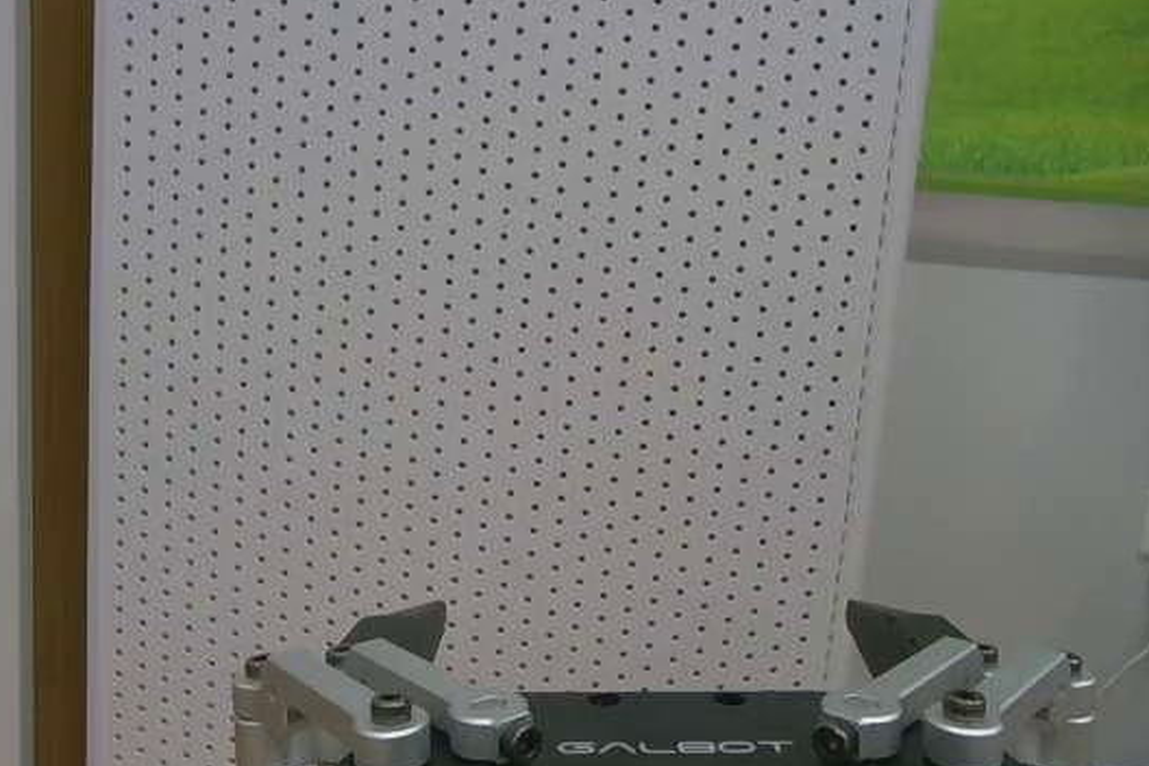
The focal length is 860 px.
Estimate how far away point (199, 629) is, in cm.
59.8
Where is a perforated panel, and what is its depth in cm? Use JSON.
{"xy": [490, 320], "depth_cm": 55.6}
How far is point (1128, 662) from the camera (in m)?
1.076
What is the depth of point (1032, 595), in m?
1.075
